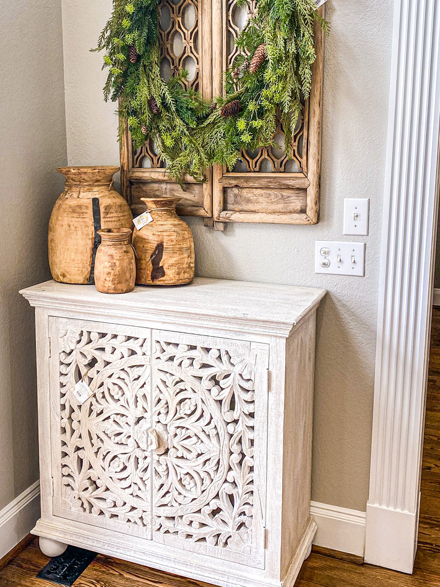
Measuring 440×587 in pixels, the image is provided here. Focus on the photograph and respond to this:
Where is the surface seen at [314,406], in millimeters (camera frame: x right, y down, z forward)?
(335, 402, 2328)

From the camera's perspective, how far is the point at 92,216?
2.16 meters

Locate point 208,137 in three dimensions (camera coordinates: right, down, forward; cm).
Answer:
(-4, -54, 217)

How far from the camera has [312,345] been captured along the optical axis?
2.21 meters

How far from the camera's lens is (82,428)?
2.17m

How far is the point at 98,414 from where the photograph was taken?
2147 mm

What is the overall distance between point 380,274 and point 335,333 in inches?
10.4

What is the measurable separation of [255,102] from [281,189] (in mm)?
307

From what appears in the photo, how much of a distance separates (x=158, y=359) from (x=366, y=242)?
79cm

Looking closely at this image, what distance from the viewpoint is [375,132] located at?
207cm

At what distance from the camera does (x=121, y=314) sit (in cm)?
203

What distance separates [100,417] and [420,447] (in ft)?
3.52

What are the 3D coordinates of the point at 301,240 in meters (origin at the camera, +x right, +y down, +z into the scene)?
(0.28, -0.18, 2.22)

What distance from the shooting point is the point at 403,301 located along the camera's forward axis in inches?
83.4

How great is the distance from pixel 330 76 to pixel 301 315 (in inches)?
32.1

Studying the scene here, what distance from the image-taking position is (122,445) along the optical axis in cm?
213

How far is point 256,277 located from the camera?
231cm

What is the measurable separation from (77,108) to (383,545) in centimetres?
194
